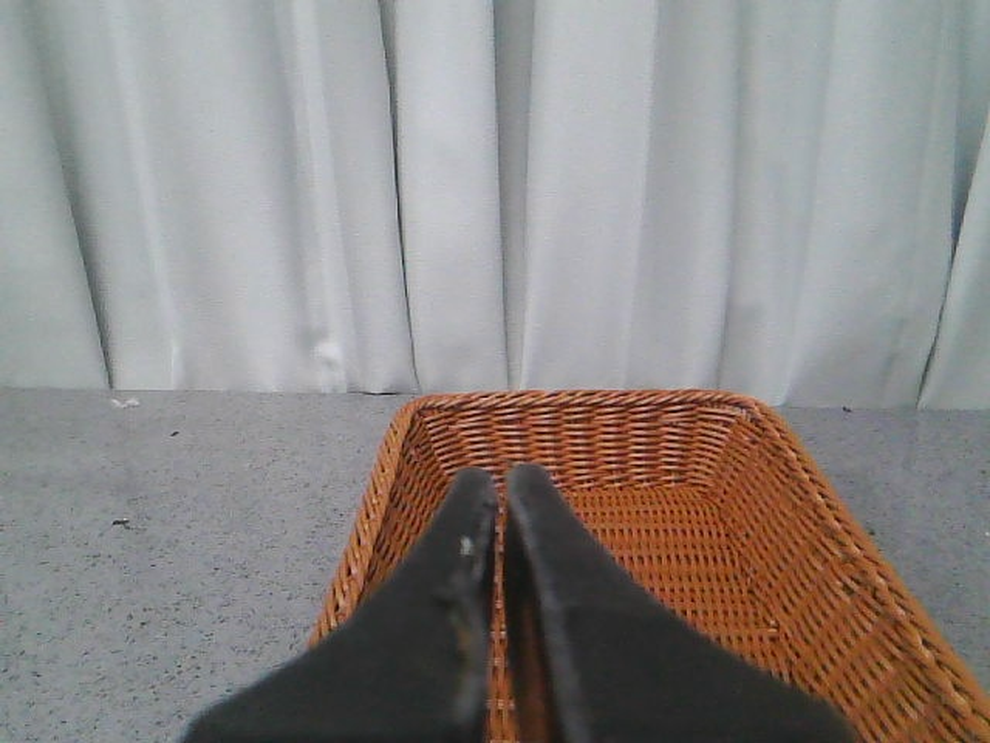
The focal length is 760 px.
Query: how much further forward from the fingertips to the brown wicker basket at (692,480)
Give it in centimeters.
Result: About 34.2 centimeters.
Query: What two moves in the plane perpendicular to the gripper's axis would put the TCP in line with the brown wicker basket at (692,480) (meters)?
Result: Right: 0.135 meters; down: 0.192 meters.
